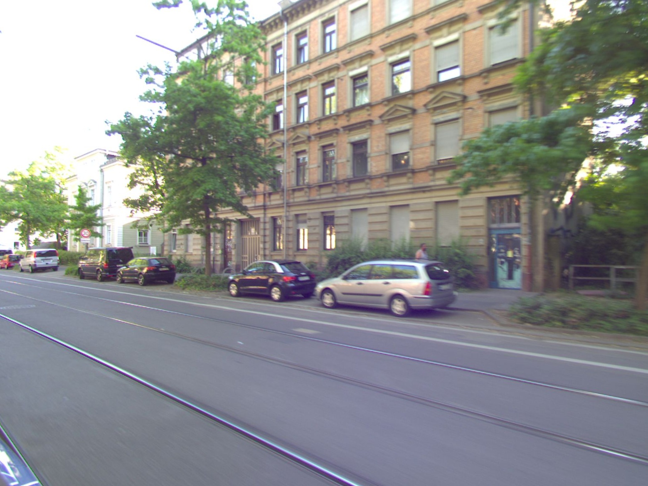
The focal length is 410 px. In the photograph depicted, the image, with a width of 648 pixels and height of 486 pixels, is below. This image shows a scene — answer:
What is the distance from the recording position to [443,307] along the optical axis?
10686 millimetres

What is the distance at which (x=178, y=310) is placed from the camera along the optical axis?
38.3ft

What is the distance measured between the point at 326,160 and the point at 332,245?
193 inches

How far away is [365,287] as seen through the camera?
1164 centimetres

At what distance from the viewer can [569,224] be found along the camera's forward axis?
18.1 m

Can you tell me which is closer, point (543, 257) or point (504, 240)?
point (543, 257)

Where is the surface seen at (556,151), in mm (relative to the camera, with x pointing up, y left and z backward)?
(1769, -4645, -8265)

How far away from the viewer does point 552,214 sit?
15.8 m

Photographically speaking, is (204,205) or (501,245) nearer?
(501,245)

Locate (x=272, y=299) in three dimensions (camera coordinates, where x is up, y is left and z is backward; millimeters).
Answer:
(-1892, 1800, -14416)

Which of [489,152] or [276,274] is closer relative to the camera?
[489,152]

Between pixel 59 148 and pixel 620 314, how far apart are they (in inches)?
2276

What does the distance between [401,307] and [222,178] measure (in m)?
12.1

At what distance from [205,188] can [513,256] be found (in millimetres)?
12119

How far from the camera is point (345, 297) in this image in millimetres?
12160

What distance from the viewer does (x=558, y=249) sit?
15.1 m

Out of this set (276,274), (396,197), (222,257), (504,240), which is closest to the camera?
(276,274)

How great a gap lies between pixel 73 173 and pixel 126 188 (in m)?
14.3

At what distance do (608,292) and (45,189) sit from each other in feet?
148

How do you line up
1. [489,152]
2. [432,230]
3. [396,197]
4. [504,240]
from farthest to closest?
[396,197]
[432,230]
[504,240]
[489,152]

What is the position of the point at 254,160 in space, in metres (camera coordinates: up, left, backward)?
(3.61, 3.16, -18.73)

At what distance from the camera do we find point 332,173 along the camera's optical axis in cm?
2224

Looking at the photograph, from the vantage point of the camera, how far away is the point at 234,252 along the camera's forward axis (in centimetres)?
2674
